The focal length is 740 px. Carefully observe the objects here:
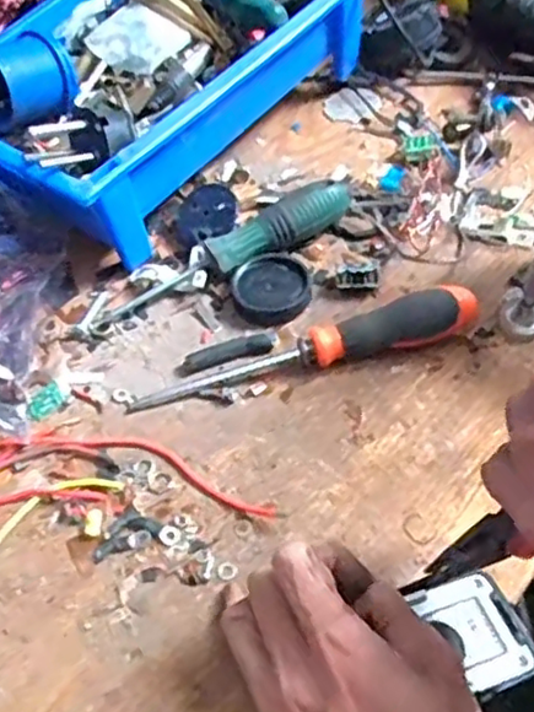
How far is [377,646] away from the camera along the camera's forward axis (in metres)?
0.294

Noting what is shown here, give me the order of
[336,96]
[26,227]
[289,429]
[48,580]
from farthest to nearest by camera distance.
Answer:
[336,96]
[26,227]
[289,429]
[48,580]

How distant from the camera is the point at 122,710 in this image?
35.3cm

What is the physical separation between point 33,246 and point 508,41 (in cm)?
43.0

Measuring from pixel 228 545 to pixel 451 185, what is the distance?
12.24 inches

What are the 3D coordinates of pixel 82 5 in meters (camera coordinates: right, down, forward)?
(-0.151, -0.287, 0.604)

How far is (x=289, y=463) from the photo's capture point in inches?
16.85

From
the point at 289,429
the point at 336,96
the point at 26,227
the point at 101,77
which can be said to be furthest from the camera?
the point at 336,96

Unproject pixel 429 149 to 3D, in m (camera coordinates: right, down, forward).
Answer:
(0.122, -0.156, 0.564)

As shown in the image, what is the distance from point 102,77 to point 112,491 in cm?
33.4

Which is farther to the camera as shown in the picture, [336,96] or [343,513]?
[336,96]

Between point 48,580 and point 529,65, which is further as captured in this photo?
point 529,65

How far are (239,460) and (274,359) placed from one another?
7.6cm

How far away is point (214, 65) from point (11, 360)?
11.27 inches

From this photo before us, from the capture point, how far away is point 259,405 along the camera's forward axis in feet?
1.486

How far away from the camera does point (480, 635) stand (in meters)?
0.346

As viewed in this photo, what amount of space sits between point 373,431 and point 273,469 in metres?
0.063

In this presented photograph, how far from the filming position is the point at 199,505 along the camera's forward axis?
41.5cm

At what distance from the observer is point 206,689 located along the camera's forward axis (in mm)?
360

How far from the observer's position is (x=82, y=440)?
444mm

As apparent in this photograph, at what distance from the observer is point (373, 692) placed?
28.3 cm

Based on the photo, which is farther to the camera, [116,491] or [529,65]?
[529,65]

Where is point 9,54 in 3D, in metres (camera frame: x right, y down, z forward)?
(-0.178, -0.208, 0.508)
